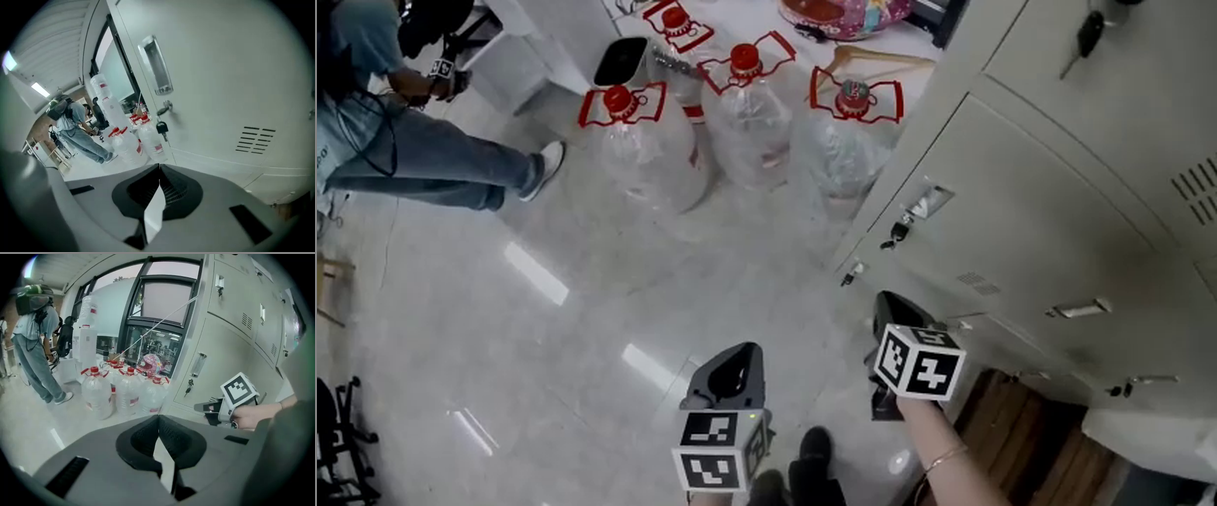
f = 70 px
Measured point to point, the dark fob located at (162, 127) and the spot at pixel (166, 155) are 27 inches apart.
Weighing the spot at pixel (198, 165) against the dark fob located at (162, 127) for camera distance, the nearer is the dark fob located at (162, 127).
Measured from the camera, the spot at pixel (129, 89) is 58 inches away.
The segment joining the spot at pixel (165, 80) and the spot at pixel (198, 165) has a length of 10 inches.
In this photo, of the spot at pixel (192, 108) and the spot at pixel (173, 125), the more distant one is the spot at pixel (173, 125).
The distance from the spot at pixel (192, 108) to the spot at pixel (131, 167) is 38 inches.
